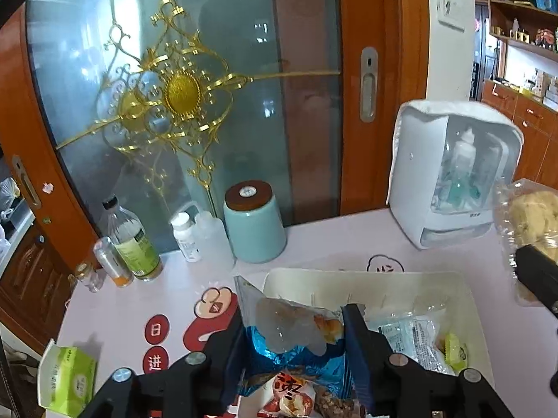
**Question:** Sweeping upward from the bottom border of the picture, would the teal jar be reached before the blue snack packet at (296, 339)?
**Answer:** no

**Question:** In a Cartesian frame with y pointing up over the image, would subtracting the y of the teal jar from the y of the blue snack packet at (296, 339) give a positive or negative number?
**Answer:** negative

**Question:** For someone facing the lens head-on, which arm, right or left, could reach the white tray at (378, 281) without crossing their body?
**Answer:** left

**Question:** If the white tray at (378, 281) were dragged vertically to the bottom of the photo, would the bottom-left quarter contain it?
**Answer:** no

